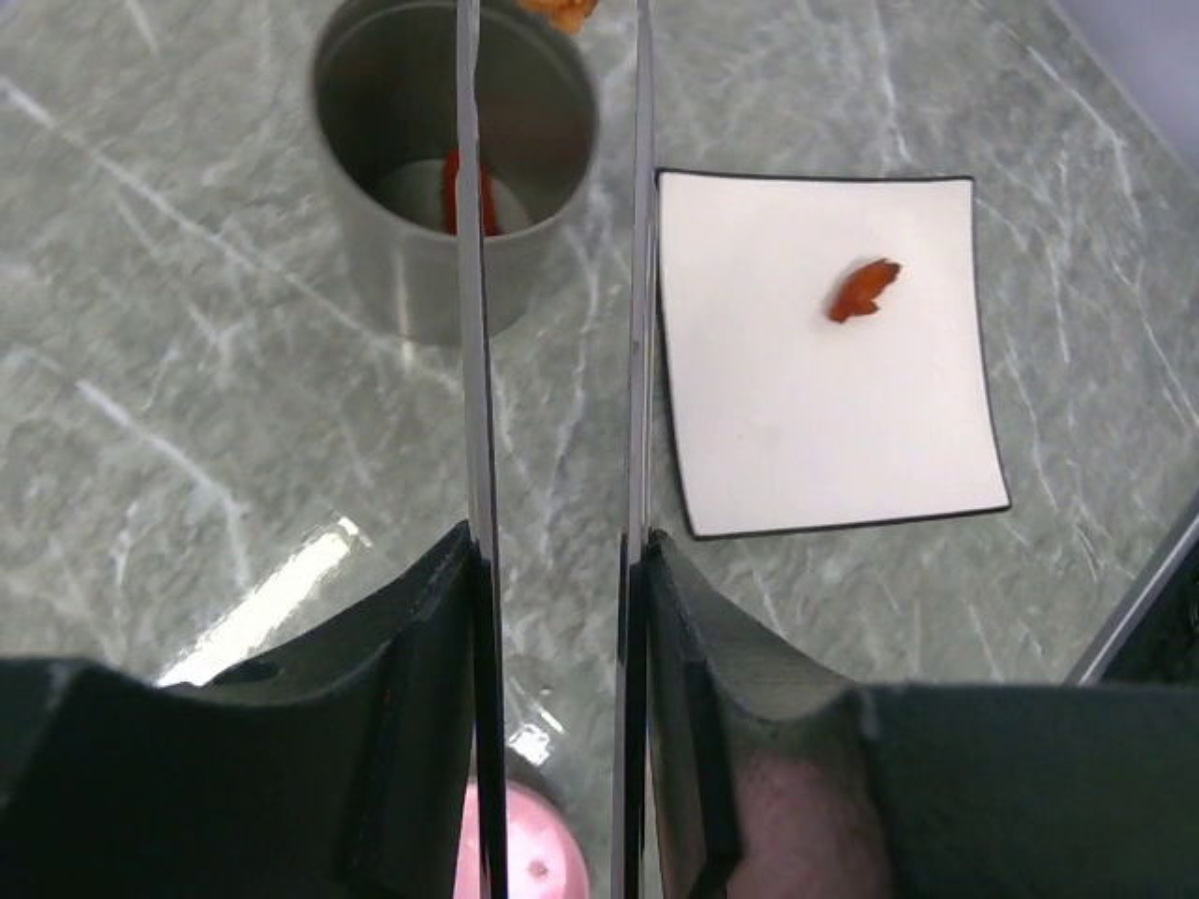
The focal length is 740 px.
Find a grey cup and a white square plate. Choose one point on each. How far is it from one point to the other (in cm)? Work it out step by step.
Grey cup: pixel (381, 88), depth ≈ 30.2 cm
White square plate: pixel (814, 422), depth ≈ 43.6 cm
Gap in the image plane ≈ 25.6 cm
Depth gap = 43.6 - 30.2 = 13.4 cm
Distance = sqrt(gap in the image plane^2 + depth gap^2) = sqrt(25.6^2 + 13.4^2) = 28.9 cm
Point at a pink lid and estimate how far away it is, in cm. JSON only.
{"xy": [547, 869], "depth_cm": 37.2}
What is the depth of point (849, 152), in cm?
47.6
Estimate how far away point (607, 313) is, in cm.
42.8
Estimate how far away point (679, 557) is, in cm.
12.5
